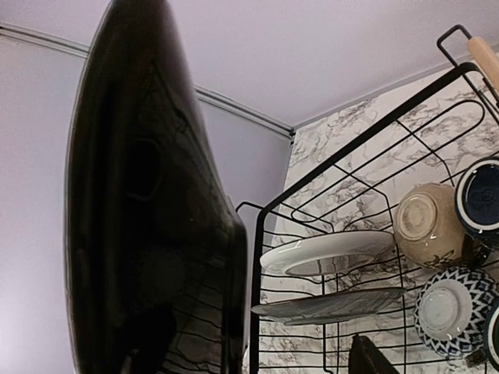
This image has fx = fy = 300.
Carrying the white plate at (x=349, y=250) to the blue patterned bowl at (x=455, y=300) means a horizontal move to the right in the frame.
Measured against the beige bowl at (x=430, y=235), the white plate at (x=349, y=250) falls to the left in the image.
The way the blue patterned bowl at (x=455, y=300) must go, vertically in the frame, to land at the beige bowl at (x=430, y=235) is up.
